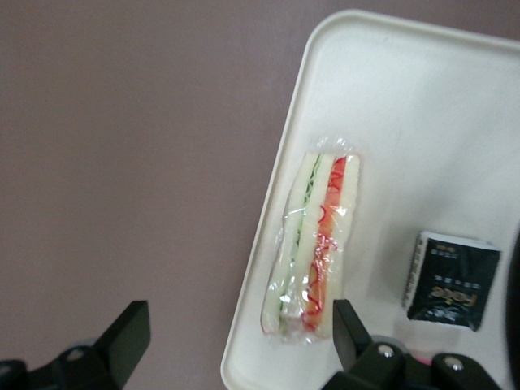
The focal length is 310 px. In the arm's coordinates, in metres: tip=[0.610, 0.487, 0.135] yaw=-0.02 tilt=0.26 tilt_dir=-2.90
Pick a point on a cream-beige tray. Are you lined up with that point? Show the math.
Cream-beige tray: at (381, 97)
Where the gripper would land: (277, 246)
Offset right in the picture ~ 0.073 m
Offset up in the picture ~ 0.108 m
Picture right, in the arm's axes = (cos(yaw), sin(yaw)) = (cos(-0.02), sin(-0.02)) = (1.000, -0.020)
Picture up, in the arm's axes = (-sin(yaw), cos(yaw)) = (0.020, 1.000)
Move = offset right * picture right + offset up * picture up = 0.073 * (1.000, -0.020) + 0.108 * (0.020, 1.000) = (0.075, 0.107) m
Target = tip + move = (0.610, 0.487) + (0.075, 0.107) = (0.685, 0.594) m
Length of the move = sqrt(0.075**2 + 0.107**2) = 0.131 m
Lined up (within 0.02 m)? 0.131 >= 0.02, so no
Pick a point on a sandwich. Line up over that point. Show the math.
Sandwich: at (313, 244)
Where the gripper would land: (277, 246)
Offset right in the picture ~ 0.026 m
Offset up in the picture ~ 0.005 m
Picture right, in the arm's axes = (cos(yaw), sin(yaw)) = (cos(-0.02), sin(-0.02)) = (1.000, -0.020)
Picture up, in the arm's axes = (-sin(yaw), cos(yaw)) = (0.020, 1.000)
Move = offset right * picture right + offset up * picture up = 0.026 * (1.000, -0.020) + 0.005 * (0.020, 1.000) = (0.026, 0.004) m
Target = tip + move = (0.610, 0.487) + (0.026, 0.004) = (0.636, 0.491) m
Length of the move = sqrt(0.026**2 + 0.004**2) = 0.026 m
Lined up to begin with (within 0.02 m)? 0.026 >= 0.02, so no
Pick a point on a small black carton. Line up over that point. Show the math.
Small black carton: at (451, 280)
Where the gripper would land: (277, 246)
Offset right in the picture ~ 0.130 m
Offset up in the picture ~ -0.033 m
Picture right, in the arm's axes = (cos(yaw), sin(yaw)) = (cos(-0.02), sin(-0.02)) = (1.000, -0.020)
Picture up, in the arm's axes = (-sin(yaw), cos(yaw)) = (0.020, 1.000)
Move = offset right * picture right + offset up * picture up = 0.130 * (1.000, -0.020) + (-0.033) * (0.020, 1.000) = (0.129, -0.036) m
Target = tip + move = (0.610, 0.487) + (0.129, -0.036) = (0.739, 0.451) m
Length of the move = sqrt(0.129**2 + (-0.036)**2) = 0.134 m
Lined up to begin with (within 0.02 m)? 0.134 >= 0.02, so no
